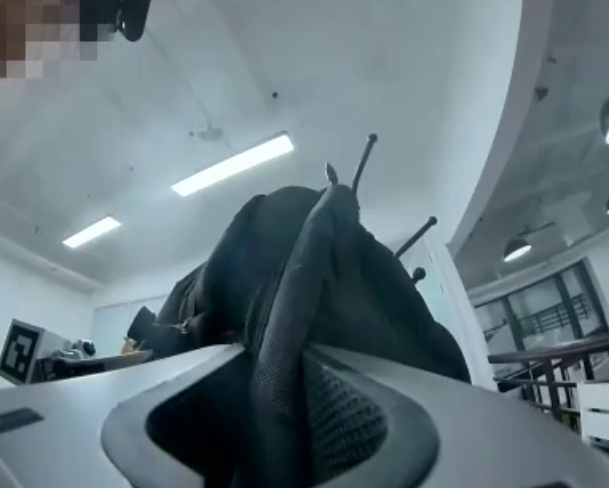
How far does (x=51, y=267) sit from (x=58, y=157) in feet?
5.95

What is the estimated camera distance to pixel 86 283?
3314 millimetres

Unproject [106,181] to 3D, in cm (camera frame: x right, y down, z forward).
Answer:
(-276.4, -87.1, 267.4)

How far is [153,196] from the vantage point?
9.882ft

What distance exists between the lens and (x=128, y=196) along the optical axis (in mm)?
2983

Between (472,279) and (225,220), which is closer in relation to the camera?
(225,220)

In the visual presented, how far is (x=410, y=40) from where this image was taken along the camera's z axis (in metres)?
1.56

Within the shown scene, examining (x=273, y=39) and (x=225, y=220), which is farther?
(x=225, y=220)

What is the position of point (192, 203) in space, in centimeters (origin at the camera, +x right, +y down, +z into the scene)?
(-155.3, -56.1, 310.2)

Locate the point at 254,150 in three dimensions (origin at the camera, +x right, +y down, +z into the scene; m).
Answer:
(-0.394, -0.749, 1.827)

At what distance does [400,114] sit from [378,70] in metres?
0.52

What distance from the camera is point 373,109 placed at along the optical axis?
7.897 feet

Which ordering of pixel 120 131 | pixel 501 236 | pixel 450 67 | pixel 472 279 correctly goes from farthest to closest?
1. pixel 472 279
2. pixel 501 236
3. pixel 120 131
4. pixel 450 67

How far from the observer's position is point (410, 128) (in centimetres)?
243.3

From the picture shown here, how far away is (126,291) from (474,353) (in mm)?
4650

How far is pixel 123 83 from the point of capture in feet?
5.72

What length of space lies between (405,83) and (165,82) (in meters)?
2.39

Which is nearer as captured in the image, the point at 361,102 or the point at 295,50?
the point at 295,50

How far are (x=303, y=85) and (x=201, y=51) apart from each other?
3.452 feet

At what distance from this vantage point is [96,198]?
2.89 metres

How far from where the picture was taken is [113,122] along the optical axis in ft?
6.71

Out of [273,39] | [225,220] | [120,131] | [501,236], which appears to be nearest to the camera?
[273,39]

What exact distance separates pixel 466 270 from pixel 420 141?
3.20 meters
